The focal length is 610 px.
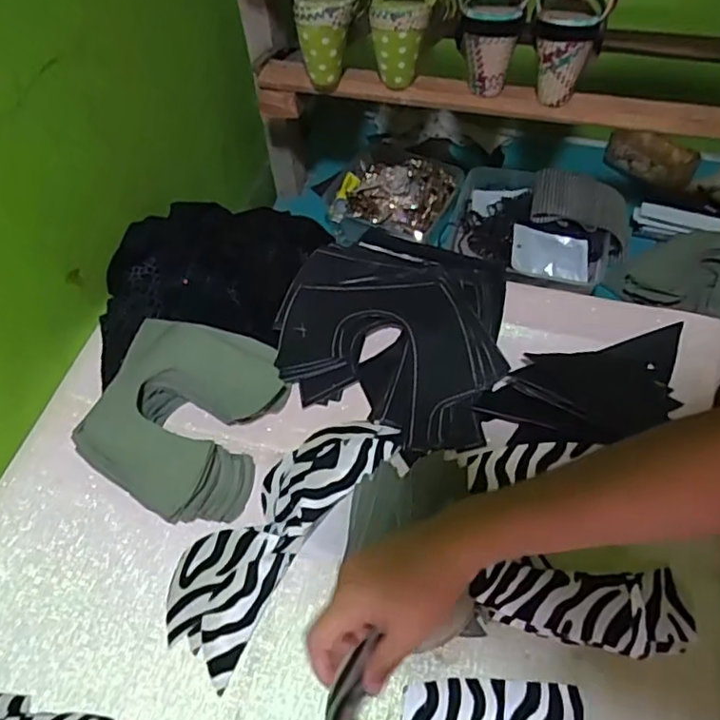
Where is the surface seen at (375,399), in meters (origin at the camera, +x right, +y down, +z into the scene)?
(0.014, 0.037, 0.580)

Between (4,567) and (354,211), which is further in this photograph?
(354,211)

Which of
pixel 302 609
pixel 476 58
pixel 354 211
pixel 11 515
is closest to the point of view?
pixel 302 609

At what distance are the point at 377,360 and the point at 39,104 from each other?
373 mm

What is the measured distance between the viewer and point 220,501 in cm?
51.9

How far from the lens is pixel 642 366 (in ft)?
1.889

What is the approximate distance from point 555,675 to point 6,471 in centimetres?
48.8

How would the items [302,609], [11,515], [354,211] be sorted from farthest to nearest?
[354,211], [11,515], [302,609]

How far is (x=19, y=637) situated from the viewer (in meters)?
0.481

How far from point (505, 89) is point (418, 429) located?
0.385 meters

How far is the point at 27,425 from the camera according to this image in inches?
22.29

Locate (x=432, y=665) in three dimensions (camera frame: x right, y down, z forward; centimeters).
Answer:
(5.3, 22.3, 46.0)

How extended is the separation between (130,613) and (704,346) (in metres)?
0.563

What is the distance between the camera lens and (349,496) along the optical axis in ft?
1.717

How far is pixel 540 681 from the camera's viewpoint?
453mm

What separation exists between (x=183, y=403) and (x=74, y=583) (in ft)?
0.559

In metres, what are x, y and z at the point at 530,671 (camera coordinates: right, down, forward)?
(0.124, 0.226, 0.456)

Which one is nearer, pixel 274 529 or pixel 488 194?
pixel 274 529

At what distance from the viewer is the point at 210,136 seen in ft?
2.850

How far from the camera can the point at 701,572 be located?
48.4cm

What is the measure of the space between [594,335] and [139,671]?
0.489 metres

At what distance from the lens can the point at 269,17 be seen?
72.8 cm

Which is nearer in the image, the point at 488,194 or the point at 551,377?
the point at 551,377
